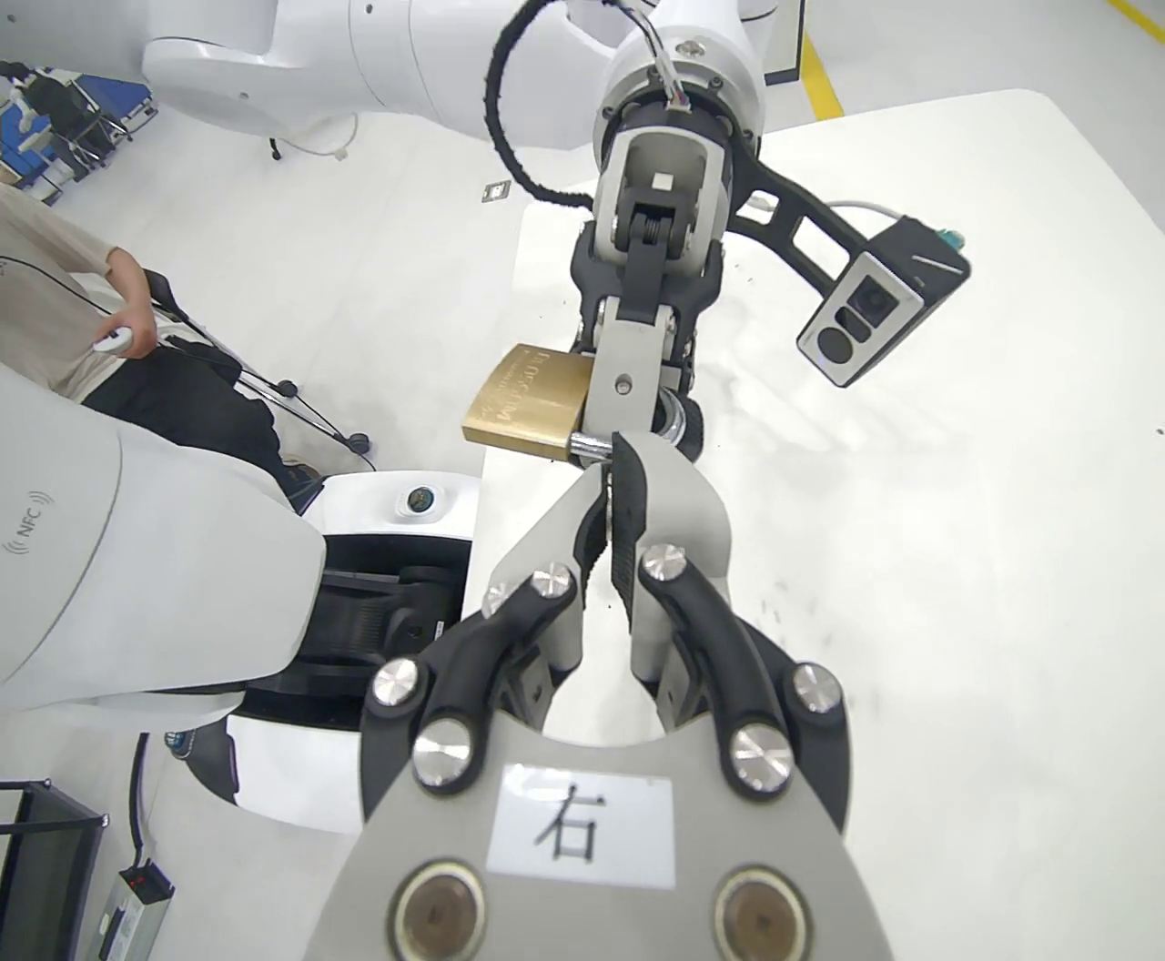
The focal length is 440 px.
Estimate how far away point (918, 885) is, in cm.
19.4
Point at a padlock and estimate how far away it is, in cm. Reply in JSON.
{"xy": [523, 407], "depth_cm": 14.2}
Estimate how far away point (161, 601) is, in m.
0.303
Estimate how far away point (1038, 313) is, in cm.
29.7
